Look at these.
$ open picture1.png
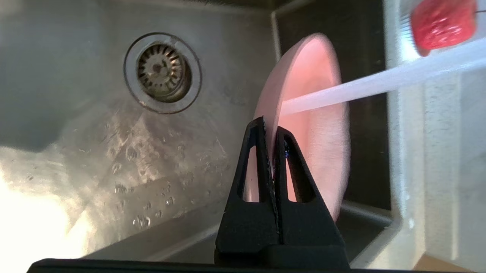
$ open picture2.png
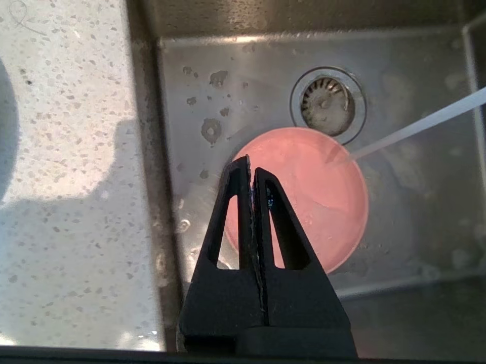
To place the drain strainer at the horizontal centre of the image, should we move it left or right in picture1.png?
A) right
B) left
A)
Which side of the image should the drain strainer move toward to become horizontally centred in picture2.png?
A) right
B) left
B)
